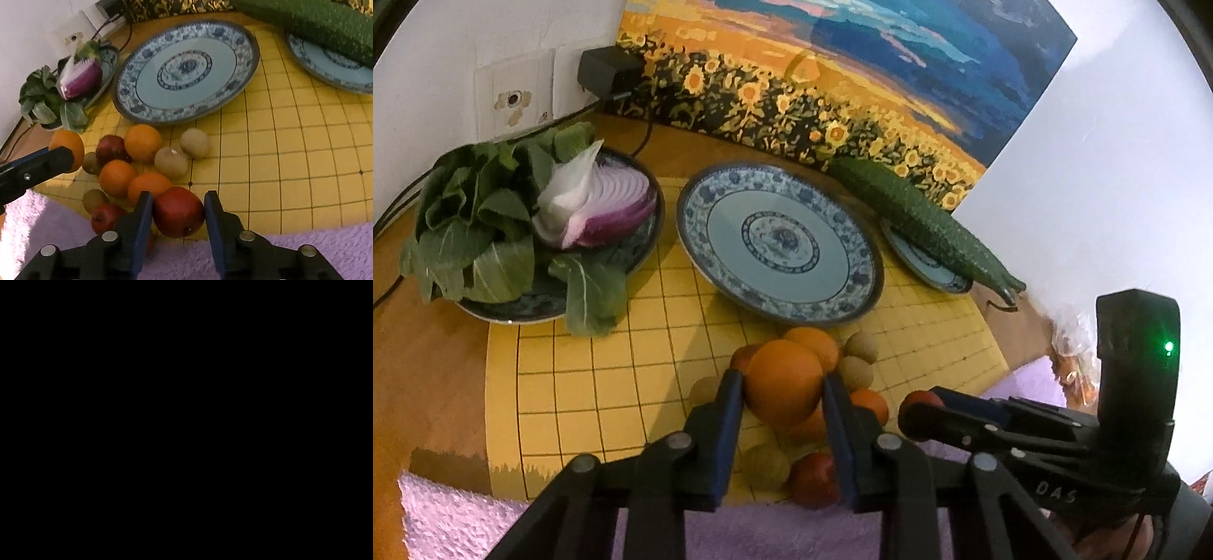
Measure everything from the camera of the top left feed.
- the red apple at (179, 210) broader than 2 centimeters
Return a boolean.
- True
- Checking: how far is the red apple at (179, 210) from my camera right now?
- Roughly 11.1 centimeters.
